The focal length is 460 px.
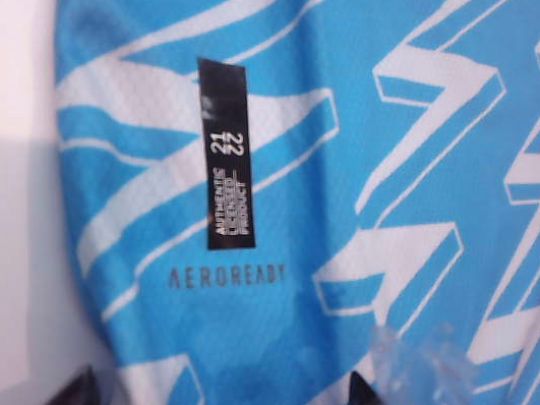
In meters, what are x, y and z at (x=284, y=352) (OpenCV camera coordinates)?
(0.004, 0.042, 0.128)

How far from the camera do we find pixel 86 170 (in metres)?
0.100

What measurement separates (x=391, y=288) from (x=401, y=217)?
24 mm

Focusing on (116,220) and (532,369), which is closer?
(116,220)

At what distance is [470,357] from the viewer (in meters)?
0.173

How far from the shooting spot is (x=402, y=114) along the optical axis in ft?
0.517

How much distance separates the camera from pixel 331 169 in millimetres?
134

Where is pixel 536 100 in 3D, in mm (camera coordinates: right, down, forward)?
(117, -45, 208)

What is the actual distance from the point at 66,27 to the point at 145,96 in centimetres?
2.2

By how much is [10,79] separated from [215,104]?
47mm

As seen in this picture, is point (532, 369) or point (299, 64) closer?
point (299, 64)

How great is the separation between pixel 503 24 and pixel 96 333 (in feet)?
0.640

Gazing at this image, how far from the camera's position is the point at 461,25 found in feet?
0.589

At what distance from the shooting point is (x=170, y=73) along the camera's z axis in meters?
0.114

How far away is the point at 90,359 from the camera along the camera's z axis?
10.2cm

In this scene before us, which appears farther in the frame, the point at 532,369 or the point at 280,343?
the point at 532,369

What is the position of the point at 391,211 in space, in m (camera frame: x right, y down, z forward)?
(0.040, 0.003, 0.153)

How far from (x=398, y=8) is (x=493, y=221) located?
9.0cm

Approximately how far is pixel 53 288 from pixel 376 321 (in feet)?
0.312

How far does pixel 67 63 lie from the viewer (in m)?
0.100

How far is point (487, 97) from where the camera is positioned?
0.187 meters
